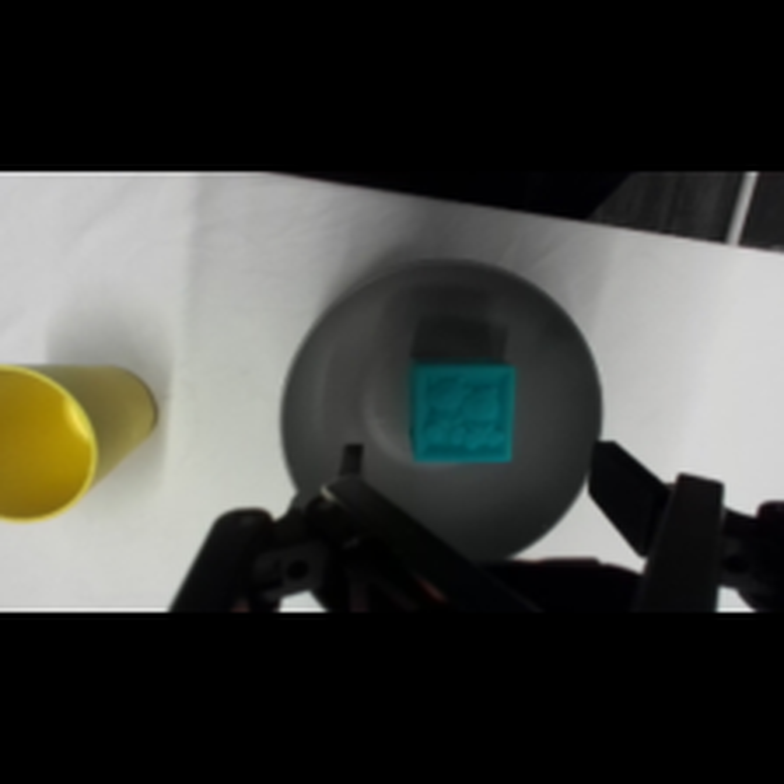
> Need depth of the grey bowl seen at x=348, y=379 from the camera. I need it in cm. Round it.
Depth: 27 cm.
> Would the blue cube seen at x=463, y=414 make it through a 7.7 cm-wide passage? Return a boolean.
true
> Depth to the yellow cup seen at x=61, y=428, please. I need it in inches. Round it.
Its depth is about 11 in.
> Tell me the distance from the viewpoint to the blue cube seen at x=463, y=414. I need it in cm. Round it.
It's about 23 cm away.
